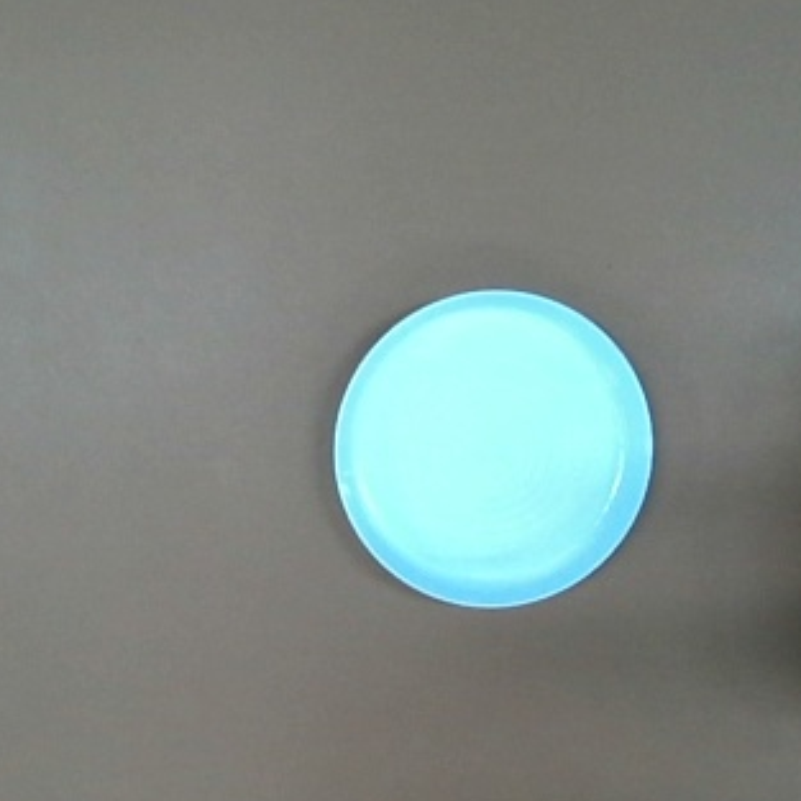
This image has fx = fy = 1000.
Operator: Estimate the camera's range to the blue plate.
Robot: 592 mm
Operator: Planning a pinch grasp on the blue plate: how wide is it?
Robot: 185 mm
